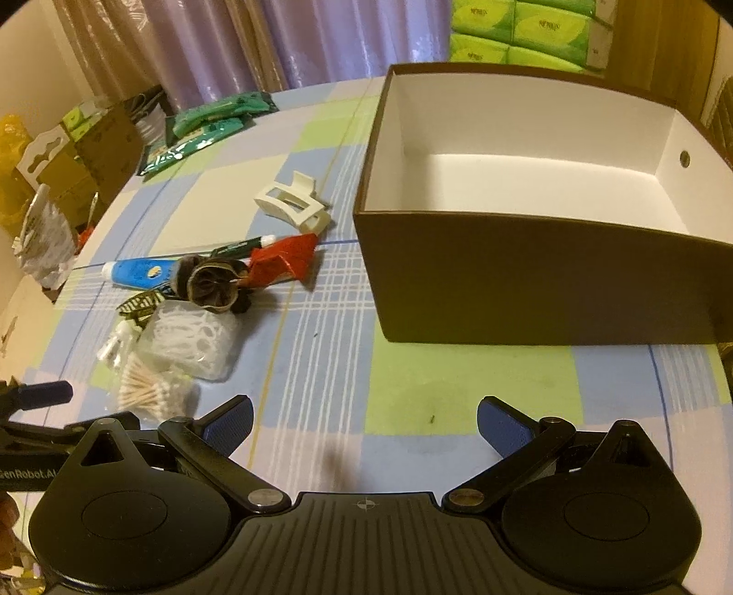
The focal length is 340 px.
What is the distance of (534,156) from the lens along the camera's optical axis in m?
0.331

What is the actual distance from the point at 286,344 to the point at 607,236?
0.226 metres

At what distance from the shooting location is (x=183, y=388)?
9.26 inches

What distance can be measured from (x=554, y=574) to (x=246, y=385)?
24.2cm

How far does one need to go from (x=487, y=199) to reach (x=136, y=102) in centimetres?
156.6

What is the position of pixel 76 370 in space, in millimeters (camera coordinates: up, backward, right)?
(-59, -284, -327)

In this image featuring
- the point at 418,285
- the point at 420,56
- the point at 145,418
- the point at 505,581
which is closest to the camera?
the point at 505,581

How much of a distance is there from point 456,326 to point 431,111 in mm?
243

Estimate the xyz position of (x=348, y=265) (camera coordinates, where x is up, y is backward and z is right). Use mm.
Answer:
(46, -296, -14)

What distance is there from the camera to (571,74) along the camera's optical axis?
9.21 inches

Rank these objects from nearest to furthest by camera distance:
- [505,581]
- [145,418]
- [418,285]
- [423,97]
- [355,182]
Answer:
1. [505,581]
2. [418,285]
3. [145,418]
4. [423,97]
5. [355,182]

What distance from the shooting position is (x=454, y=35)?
1.430 feet

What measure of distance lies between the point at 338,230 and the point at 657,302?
10.72 inches

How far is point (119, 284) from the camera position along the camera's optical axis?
33.1cm

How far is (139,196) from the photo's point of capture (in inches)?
17.96

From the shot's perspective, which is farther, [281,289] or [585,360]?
[281,289]

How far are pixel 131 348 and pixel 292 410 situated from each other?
0.162 m

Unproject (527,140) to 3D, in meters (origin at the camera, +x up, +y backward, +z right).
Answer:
(0.198, -0.316, 0.181)

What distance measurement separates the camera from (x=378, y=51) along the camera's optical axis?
1098 millimetres

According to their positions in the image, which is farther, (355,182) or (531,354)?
(355,182)

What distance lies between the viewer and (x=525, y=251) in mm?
148

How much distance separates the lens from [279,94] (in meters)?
0.574
